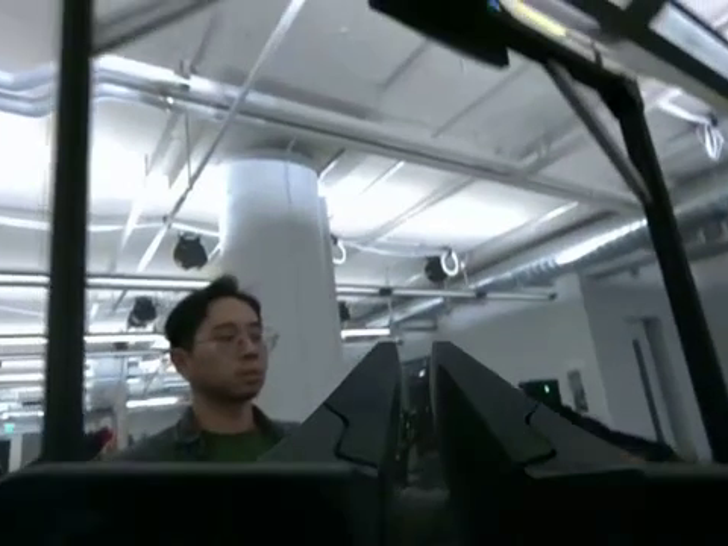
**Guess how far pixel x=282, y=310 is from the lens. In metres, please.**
3.03

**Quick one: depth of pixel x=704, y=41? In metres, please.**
1.54

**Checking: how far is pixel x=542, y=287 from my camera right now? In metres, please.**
5.72

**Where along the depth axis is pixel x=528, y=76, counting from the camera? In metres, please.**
2.91

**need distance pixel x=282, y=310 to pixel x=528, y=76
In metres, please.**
2.04

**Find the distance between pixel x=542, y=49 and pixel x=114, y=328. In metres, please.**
5.28

